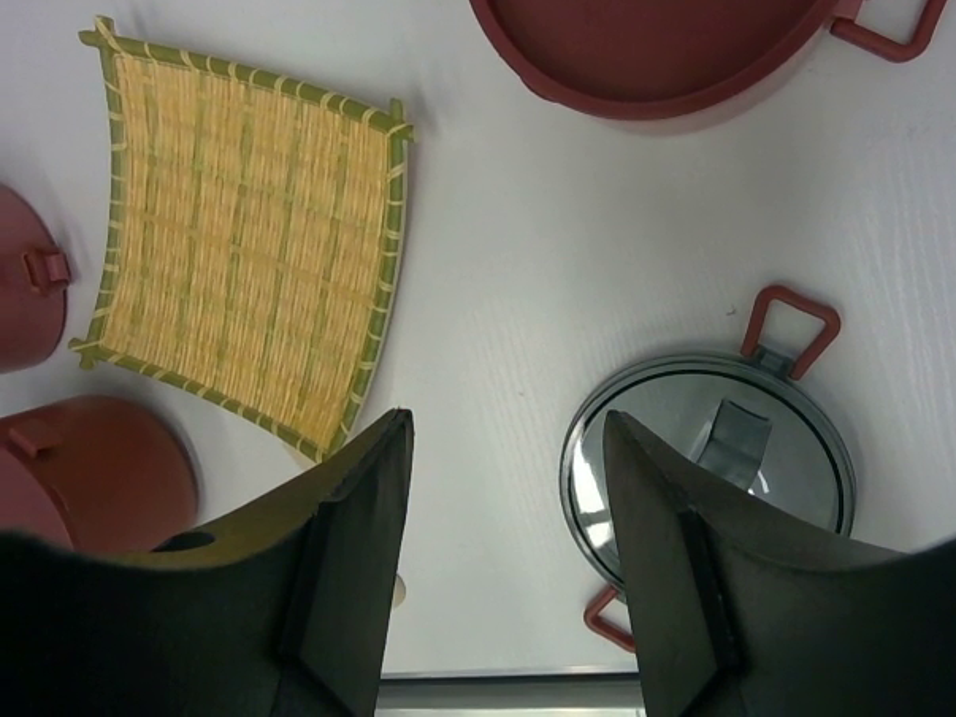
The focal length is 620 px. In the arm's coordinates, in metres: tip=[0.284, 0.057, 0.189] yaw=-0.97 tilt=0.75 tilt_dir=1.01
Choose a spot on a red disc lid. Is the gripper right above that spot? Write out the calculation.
Red disc lid: pixel (611, 35)
Going straight down, the gripper lands at: (635, 316)
Offset right in the image: about 0.000 m
Offset up in the image: about 0.115 m
Image right, in the arm's axes = (cos(yaw), sin(yaw)) = (cos(-0.97), sin(-0.97)) = (0.565, -0.825)
Image up, in the arm's axes = (-sin(yaw), cos(yaw)) = (0.825, 0.565)
Move = offset right * image right + offset up * image up = 0.000 * (0.565, -0.825) + 0.115 * (0.825, 0.565) = (0.095, 0.065) m
Goal = tip + move = (0.284, 0.057) + (0.095, 0.065) = (0.379, 0.122) m
Length of the move = sqrt(0.095^2 + 0.065^2) = 0.115 m
Lined up (within 0.02 m)? 0.115 >= 0.02, so no
